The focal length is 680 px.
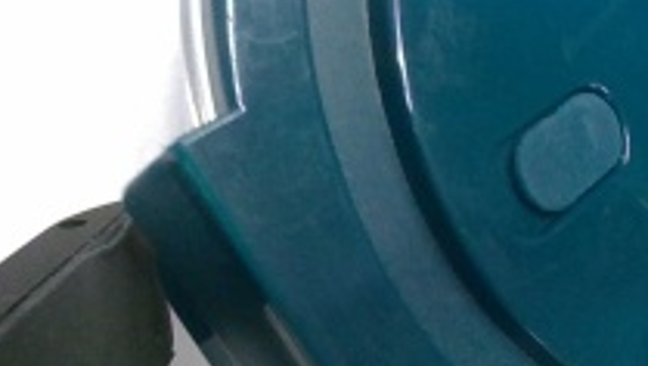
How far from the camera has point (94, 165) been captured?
0.130 meters

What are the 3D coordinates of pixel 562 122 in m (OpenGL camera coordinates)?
(0.032, 0.008, -0.088)

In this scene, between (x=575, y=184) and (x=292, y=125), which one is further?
(x=575, y=184)

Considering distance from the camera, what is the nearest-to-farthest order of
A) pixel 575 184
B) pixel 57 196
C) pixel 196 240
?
pixel 196 240 → pixel 575 184 → pixel 57 196

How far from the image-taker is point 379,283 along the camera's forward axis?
7.4cm

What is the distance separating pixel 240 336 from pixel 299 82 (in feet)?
0.083

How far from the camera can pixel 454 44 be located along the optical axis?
0.274 ft

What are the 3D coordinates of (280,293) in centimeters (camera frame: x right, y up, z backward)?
(-0.4, -1.1, -6.9)

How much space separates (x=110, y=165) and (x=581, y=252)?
87 mm

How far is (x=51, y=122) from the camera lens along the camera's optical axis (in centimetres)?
12.9

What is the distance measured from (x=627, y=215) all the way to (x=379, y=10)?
0.048 m

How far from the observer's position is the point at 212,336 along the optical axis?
0.231ft

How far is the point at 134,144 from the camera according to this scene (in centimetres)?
13.5

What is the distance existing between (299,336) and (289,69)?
2.7 cm

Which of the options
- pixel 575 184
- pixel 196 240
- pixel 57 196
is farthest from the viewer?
pixel 57 196

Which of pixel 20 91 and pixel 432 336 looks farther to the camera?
pixel 20 91

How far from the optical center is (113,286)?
81 mm

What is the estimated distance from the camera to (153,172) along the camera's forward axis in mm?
63

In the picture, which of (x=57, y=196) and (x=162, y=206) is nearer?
(x=162, y=206)

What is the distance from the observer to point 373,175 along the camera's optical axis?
0.077m

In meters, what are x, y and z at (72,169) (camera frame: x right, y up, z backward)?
(-0.044, 0.002, -0.129)

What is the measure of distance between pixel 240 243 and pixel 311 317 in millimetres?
11
